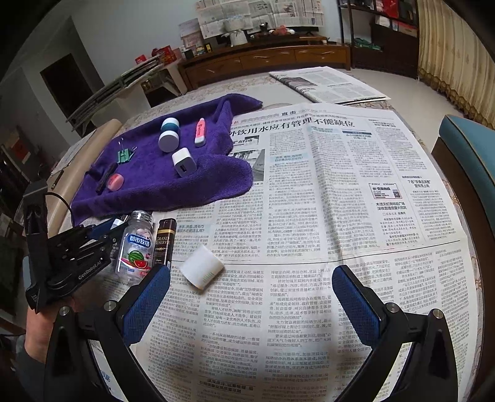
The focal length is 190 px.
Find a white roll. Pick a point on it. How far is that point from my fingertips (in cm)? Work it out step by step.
Where the fingertips would meet: pixel (252, 263), depth ≈ 12.9 cm
White roll: pixel (203, 271), depth ≈ 15.5 cm
Ahead = object depth − fingertip depth = 15.5 − 12.9 = 2.6 cm
Right of the fingertips ≈ -4.3 cm
Down from the fingertips ≈ 1.5 cm
Distance = √(ahead² + right² + down²) = √(2.6² + (-4.3)² + 1.5²) = 5.2 cm
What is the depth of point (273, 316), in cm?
13.9
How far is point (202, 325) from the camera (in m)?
0.144
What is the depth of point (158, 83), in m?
1.576
